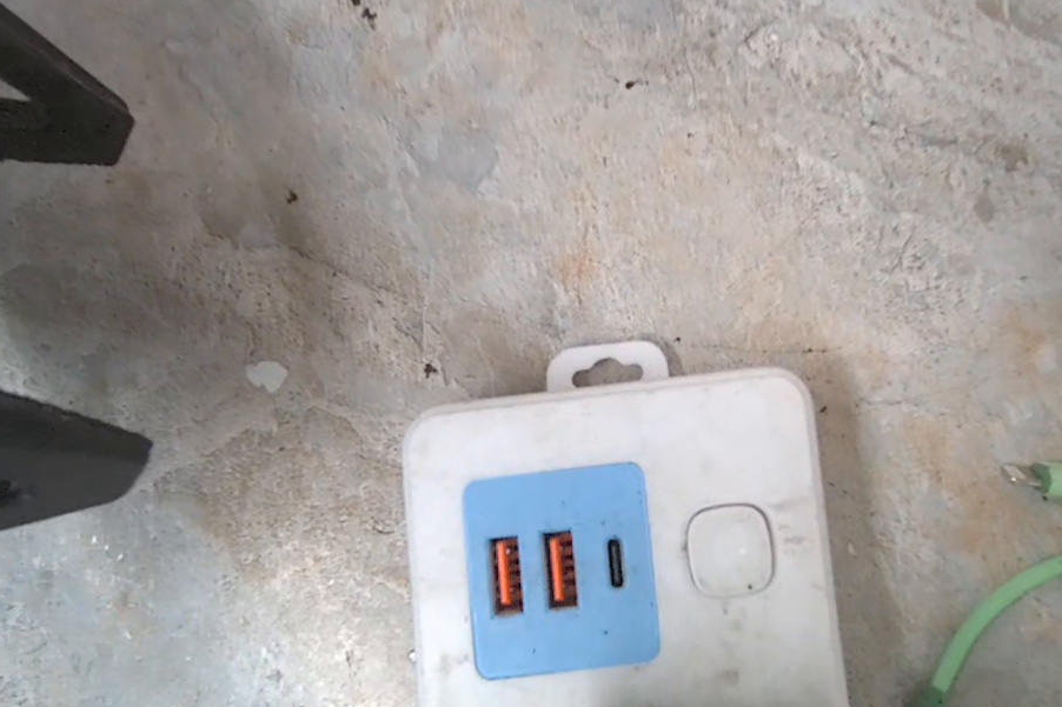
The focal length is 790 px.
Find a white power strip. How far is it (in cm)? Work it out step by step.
Pixel: (611, 515)
Opposite edges: (417, 667), (840, 639)
Apparent size = √((840 − 417)² + (667 − 639)²) = 424 px
Physical size ≈ 7.6 cm
Depth = focal length × physical size ÷ apparent size = 790 × 7.6 ÷ 424 = 14.2 cm
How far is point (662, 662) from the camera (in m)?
0.14
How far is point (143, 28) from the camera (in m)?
0.19
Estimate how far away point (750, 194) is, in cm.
18.3
